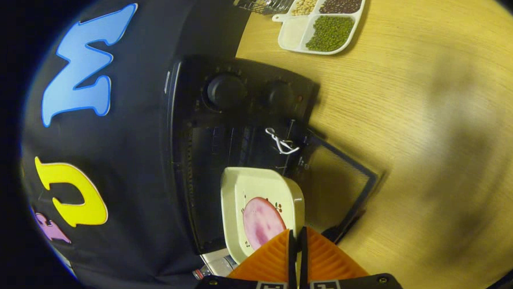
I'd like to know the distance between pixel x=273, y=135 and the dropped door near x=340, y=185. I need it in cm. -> 10.7
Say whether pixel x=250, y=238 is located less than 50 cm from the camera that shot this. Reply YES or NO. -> YES.
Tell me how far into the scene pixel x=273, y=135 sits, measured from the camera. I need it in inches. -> 9.1
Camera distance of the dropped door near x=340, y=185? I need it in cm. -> 18.8
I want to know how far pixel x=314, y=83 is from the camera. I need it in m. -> 0.253
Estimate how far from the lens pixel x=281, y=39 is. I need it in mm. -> 281
